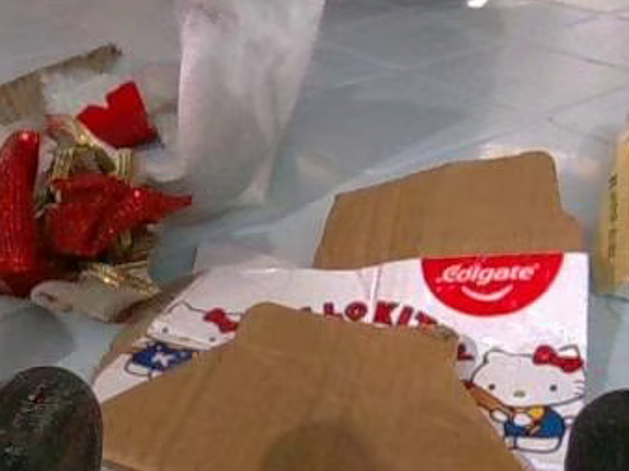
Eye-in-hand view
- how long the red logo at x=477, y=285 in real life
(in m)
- 0.030 metres
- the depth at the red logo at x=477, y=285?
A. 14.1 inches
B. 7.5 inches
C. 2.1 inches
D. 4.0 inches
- B. 7.5 inches
